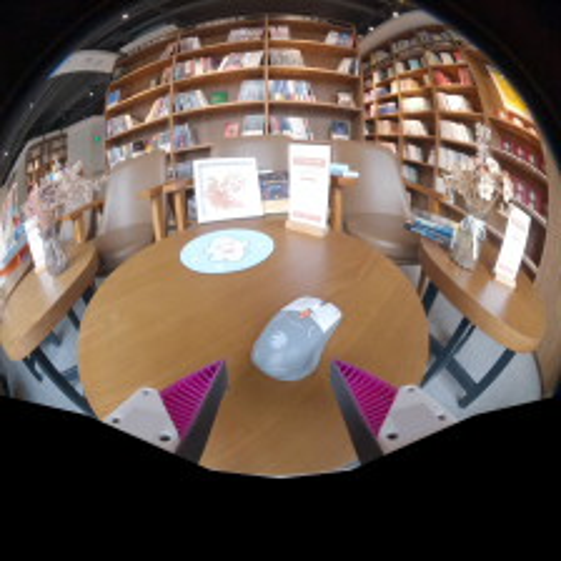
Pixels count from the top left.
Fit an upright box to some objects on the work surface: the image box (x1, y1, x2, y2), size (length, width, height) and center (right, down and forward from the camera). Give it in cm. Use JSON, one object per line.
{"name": "gray computer mouse", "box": [250, 298, 341, 381], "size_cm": [11.5, 5.9, 3.7], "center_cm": [2.2, 6.0, 23.5]}

